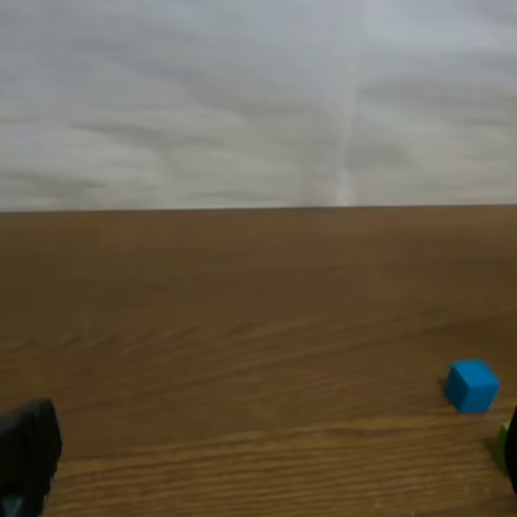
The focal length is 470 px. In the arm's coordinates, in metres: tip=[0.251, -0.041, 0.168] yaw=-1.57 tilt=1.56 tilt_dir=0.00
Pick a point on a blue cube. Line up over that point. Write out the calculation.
Blue cube: at (473, 387)
Spot straight below the gripper: below the picture
Offset right in the picture: about 0.143 m
Offset up in the picture: about 0.195 m
Picture right, in the arm's axes = (cos(yaw), sin(yaw)) = (cos(-1.57), sin(-1.57)) = (0.001, -1.000)
Picture up, in the arm's axes = (-sin(yaw), cos(yaw)) = (1.000, 0.001)
Move = offset right * picture right + offset up * picture up = 0.143 * (0.001, -1.000) + 0.195 * (1.000, 0.001) = (0.195, -0.143) m
Target = tip + move = (0.251, -0.041) + (0.195, -0.143) = (0.446, -0.184) m
Length of the move = sqrt(0.195^2 + (-0.143)^2) = 0.242 m
Lined up before the move (within 0.02 m)? 0.242 >= 0.02, so no
